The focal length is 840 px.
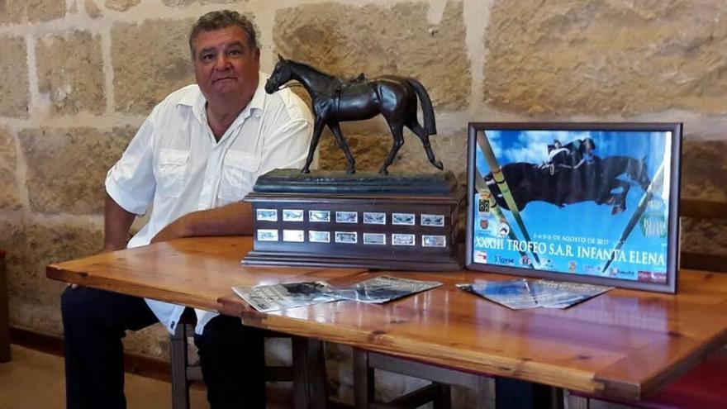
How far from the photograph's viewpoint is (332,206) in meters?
1.57

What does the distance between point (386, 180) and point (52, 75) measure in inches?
71.8

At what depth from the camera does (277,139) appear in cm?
209

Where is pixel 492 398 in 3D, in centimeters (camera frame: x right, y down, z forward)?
(24, 37, 157)

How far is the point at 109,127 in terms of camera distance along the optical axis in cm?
281

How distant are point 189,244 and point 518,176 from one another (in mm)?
778

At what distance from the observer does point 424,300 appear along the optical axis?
52.1 inches

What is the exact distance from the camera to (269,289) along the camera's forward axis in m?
1.39

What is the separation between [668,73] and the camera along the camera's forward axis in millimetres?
1769

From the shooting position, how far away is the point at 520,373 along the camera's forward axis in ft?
3.30

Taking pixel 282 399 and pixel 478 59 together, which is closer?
pixel 478 59

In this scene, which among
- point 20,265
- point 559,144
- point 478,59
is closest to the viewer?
point 559,144

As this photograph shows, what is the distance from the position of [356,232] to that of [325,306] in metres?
0.30

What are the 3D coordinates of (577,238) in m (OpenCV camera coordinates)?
(0.36, 0.06, 1.41)

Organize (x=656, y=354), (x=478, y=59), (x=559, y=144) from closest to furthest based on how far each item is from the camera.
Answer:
(x=656, y=354), (x=559, y=144), (x=478, y=59)

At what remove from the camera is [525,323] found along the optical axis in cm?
117

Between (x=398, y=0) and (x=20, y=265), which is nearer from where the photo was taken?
(x=398, y=0)

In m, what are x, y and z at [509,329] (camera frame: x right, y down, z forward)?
(0.20, 0.17, 1.15)

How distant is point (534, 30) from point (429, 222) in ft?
2.17

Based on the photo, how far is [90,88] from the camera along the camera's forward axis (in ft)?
9.29

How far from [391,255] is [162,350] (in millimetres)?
1602

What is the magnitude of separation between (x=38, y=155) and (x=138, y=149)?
2.91 feet

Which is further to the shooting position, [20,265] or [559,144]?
[20,265]
